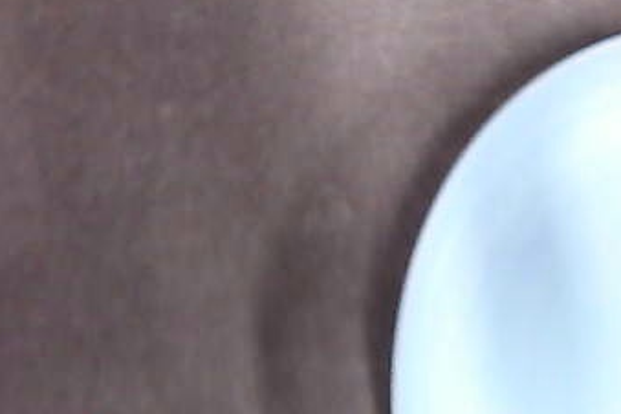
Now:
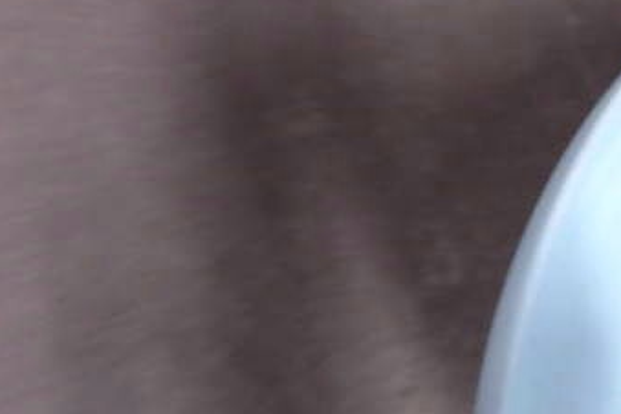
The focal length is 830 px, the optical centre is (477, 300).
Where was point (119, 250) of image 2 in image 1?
[12, 364]
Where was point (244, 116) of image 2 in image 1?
[231, 184]
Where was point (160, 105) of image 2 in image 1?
[106, 149]
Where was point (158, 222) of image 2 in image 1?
[79, 328]
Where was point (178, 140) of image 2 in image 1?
[127, 205]
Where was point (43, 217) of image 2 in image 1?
out of view
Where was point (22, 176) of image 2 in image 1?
out of view
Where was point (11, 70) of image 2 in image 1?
out of view
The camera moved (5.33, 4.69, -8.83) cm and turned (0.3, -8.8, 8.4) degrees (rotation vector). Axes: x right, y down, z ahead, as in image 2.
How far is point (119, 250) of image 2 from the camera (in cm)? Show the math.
In image 1: (12, 364)
Lens distortion: small
Without the rotation = (12, 364) rotated by (-0.3, 8.8, -8.4) degrees = (180, 418)
Shift in y = 418 - 250 = 168 px
Pixels from centre = 418 - 300 = 118 px
Depth = (focal length · move down - pixels from centre · move ahead) / shift = (830 · 4.69 - 118 · (-8.83)) / 168 = (3892.7 - (-1041.94)) / 168 = 4934.64 / 168 = 29.4 cm
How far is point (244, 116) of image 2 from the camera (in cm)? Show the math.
In image 1: (231, 184)
Lens distortion: small
Without the rotation = (231, 184) rotated by (-0.3, 8.8, -8.4) degrees = (351, 219)
Shift in x = 351 - 244 = 107 px
Pixels from centre = 351 - 477 = -126 px
Depth = (focal length · move right - pixels from centre · move ahead) / shift = (830 · 5.33 - (-126) · (-8.83)) / 107 = (4423.9 - 1112.58) / 107 = 3311.32 / 107 = 30.9 cm
